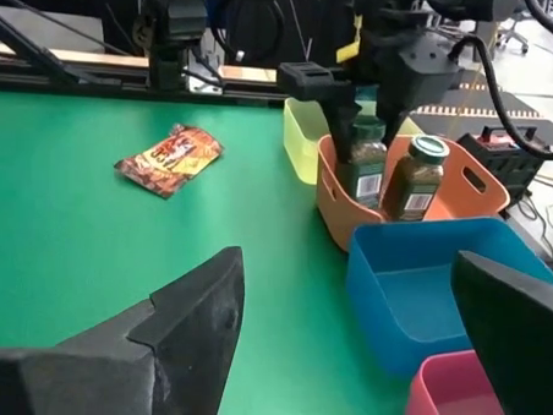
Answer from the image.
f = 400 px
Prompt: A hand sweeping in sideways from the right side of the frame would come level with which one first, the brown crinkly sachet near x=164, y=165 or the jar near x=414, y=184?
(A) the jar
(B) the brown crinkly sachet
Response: A

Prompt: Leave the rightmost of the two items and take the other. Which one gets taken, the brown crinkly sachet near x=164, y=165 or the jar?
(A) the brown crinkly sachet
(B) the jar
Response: A

